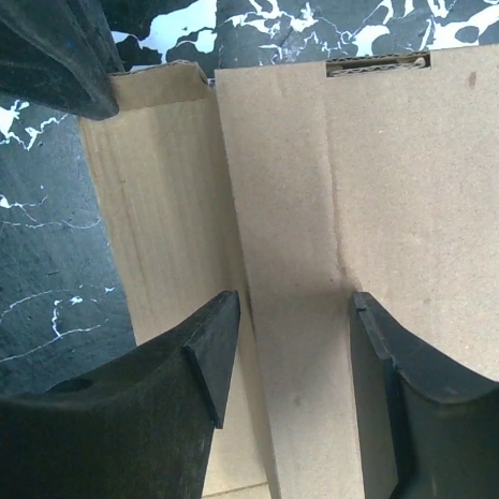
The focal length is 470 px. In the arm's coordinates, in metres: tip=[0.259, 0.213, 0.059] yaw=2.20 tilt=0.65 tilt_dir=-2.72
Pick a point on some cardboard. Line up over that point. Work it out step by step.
Cardboard: pixel (366, 188)
Spot straight below the gripper: (290, 301)
Error right in the picture ≈ 0.022 m
Error up in the picture ≈ 0.036 m
Picture right, in the arm's axes = (cos(yaw), sin(yaw)) = (cos(2.20), sin(2.20)) = (-0.589, 0.808)
Picture up, in the arm's axes = (-sin(yaw), cos(yaw)) = (-0.808, -0.589)
Move = error right × picture right + error up × picture up = 0.022 × (-0.589, 0.808) + 0.036 × (-0.808, -0.589) = (-0.042, -0.003) m
New position = tip + move = (0.259, 0.213) + (-0.042, -0.003) = (0.217, 0.210) m
Distance to move = √((-0.042)² + (-0.003)²) = 0.042 m
Lined up before the move (within 0.02 m)? 0.042 ≥ 0.02, so no
